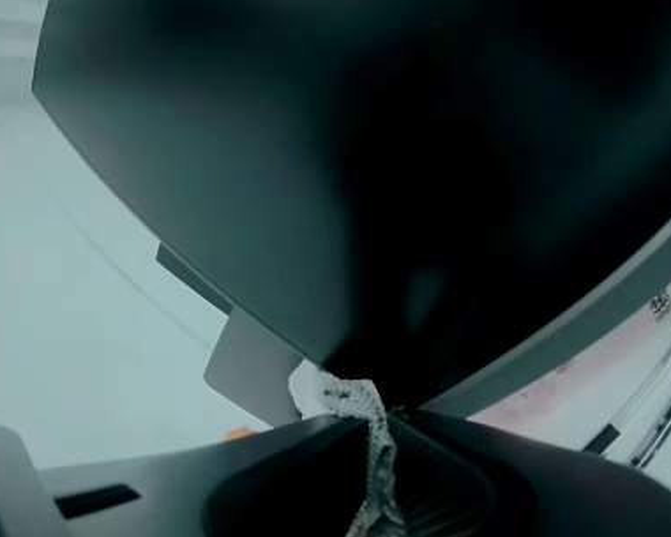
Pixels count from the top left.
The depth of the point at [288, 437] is 7.6cm.
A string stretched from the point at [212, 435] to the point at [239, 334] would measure 42.3cm.
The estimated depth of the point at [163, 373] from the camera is 57.6cm.
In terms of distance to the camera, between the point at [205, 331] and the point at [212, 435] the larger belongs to the point at [205, 331].
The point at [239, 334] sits 29.2cm from the camera.
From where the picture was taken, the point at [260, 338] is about 28.3cm away.
